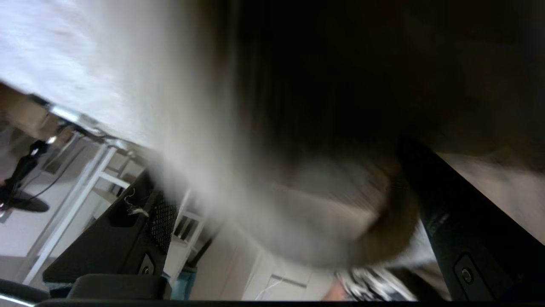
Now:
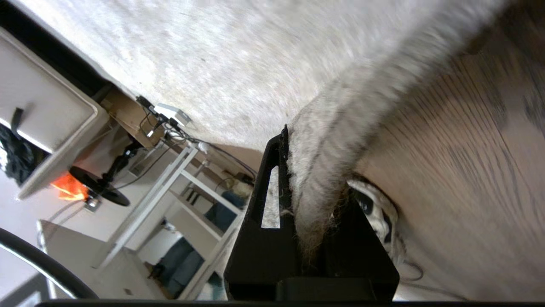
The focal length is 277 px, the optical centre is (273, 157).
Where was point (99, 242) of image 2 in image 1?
[17, 258]
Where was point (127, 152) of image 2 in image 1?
[34, 152]
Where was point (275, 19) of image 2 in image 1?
[133, 80]
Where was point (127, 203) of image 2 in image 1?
[45, 208]
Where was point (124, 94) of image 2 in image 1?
[12, 89]
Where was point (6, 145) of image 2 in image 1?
out of view
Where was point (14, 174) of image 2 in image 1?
out of view
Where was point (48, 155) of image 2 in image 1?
out of view
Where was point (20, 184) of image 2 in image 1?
out of view
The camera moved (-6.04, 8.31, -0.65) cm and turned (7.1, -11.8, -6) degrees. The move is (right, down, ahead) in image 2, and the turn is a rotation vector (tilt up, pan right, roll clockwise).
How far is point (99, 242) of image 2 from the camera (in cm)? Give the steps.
Match in image 1: (17, 258)
Lens distortion: too large to triangulate
Estimated depth ≈ 142.1 cm
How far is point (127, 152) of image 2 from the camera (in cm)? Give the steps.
Match in image 1: (34, 152)
Lens distortion: too large to triangulate
Estimated depth ≈ 179.6 cm
